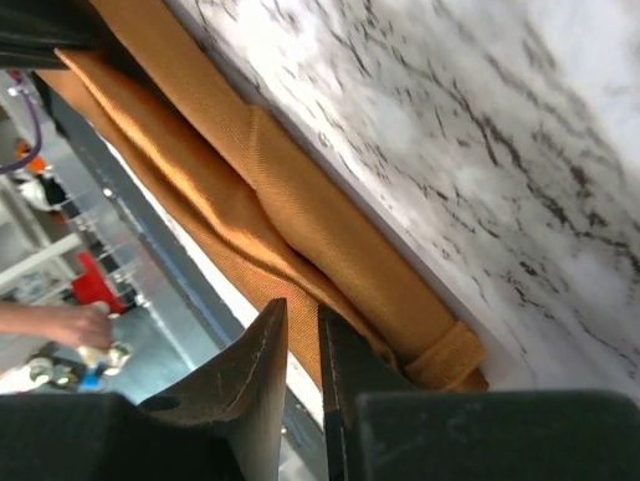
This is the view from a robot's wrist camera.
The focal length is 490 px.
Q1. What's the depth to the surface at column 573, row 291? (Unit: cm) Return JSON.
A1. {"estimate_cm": 7.6}

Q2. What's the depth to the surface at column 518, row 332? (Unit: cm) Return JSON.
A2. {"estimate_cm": 9.3}

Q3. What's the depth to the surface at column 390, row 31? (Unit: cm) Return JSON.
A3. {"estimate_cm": 7.6}

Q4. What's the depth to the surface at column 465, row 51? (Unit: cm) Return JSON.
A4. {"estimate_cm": 6.8}

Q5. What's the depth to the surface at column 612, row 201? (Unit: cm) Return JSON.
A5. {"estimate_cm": 6.3}

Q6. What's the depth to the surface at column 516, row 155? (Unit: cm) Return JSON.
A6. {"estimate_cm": 7.0}

